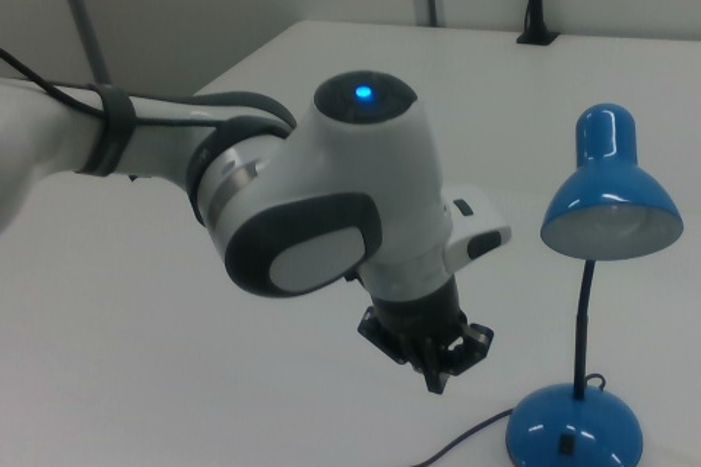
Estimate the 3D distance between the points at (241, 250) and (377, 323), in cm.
24.1
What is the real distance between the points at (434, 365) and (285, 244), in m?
0.274
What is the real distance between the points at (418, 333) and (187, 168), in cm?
23.4
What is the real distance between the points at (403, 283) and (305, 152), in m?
0.146
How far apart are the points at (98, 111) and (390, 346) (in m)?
0.348
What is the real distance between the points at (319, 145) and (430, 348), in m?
0.264
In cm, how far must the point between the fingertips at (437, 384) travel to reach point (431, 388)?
1.3
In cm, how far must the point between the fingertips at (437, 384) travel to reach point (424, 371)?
3.7
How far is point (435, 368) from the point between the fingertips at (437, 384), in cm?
5.1
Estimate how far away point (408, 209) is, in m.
0.639
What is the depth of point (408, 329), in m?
0.744
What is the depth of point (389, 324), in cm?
75.0
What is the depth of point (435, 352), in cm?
79.2
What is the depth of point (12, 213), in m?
0.514
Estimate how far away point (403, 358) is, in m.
0.829
